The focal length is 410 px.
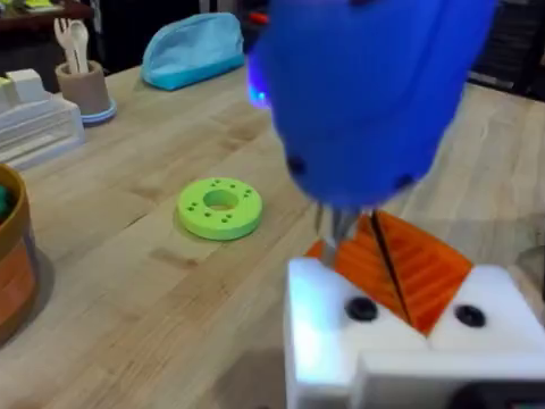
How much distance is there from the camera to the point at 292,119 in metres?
0.087

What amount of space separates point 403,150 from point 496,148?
2.125 ft

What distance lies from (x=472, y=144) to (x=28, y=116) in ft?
2.020

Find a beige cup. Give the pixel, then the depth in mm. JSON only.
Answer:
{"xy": [82, 84], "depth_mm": 539}

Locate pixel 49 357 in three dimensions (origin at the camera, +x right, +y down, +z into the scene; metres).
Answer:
(-0.162, 0.111, 0.297)

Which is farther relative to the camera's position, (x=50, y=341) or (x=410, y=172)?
(x=50, y=341)

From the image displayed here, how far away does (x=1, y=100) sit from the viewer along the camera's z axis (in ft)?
1.531

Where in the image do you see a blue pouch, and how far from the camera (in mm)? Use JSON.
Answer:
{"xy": [192, 51], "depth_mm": 706}

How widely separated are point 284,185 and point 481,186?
265mm

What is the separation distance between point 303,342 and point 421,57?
74mm

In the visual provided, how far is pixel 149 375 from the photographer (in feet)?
0.964

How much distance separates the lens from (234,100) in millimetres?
686

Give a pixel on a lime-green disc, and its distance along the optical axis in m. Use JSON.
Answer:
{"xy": [219, 209], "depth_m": 0.448}

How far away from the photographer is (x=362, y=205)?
9.7 cm

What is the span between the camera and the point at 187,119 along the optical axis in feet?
2.013

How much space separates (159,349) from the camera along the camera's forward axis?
31.1 centimetres

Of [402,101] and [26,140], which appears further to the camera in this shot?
[26,140]

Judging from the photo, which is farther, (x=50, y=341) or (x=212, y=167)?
(x=212, y=167)

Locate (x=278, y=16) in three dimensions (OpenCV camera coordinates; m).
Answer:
(0.001, -0.036, 0.079)

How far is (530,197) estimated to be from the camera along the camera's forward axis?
21.16 inches
